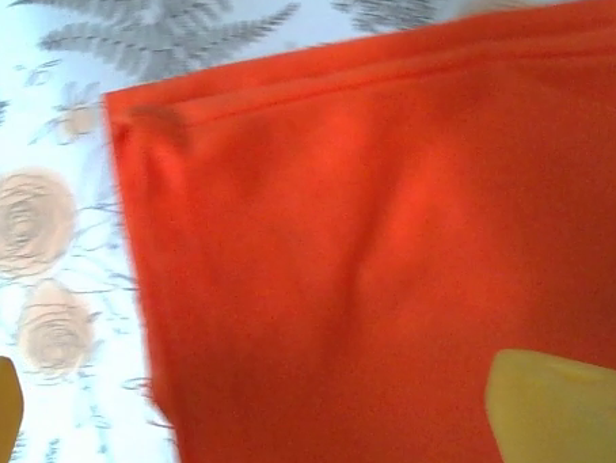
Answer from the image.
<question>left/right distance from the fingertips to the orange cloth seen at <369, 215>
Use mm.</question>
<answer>Looks like 39 millimetres to the right.</answer>
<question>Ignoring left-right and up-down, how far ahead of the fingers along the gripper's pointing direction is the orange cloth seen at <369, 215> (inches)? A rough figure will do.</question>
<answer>Estimated 3 inches.</answer>
